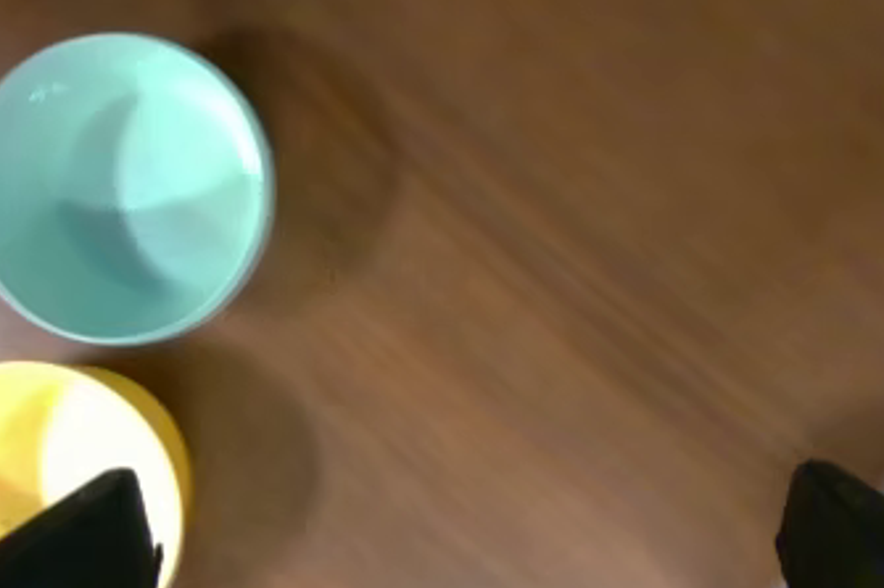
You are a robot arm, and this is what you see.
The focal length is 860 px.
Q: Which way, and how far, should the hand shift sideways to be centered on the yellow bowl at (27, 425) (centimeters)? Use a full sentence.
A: The arm's lateral step to align the jaws with the yellow bowl at (27, 425) is 19.7 cm left.
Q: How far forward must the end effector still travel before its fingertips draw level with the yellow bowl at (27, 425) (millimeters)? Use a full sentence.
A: Along where the gripper points, the separation between its tips and the yellow bowl at (27, 425) is 222 mm.
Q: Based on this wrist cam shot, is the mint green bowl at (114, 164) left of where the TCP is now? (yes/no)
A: yes
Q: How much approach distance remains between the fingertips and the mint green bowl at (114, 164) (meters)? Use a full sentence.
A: In the pointing direction, the distance still to close between the jaws and the mint green bowl at (114, 164) is 0.273 m.
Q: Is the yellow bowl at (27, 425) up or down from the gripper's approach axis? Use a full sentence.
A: To aim directly at the yellow bowl at (27, 425), the end effector must shift, in its own frame, down.
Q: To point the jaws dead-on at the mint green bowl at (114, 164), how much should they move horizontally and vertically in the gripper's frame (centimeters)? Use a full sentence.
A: To center the mint green bowl at (114, 164) on the tool axis, the gripper moves 15.9 cm left and 7.5 cm down.
